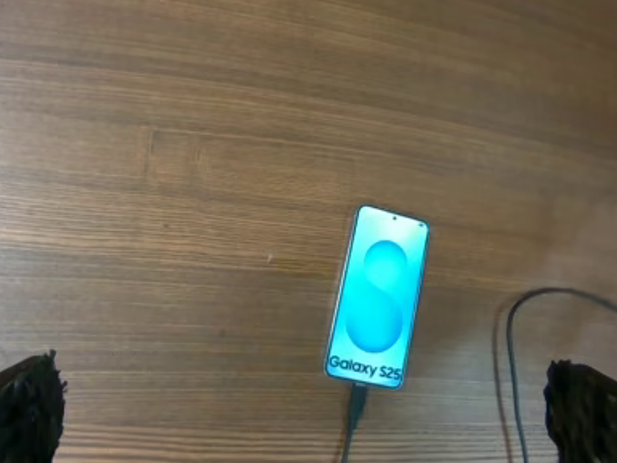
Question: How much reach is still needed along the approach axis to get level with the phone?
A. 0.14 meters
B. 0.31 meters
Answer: B

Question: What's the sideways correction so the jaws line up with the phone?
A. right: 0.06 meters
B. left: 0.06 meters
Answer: A

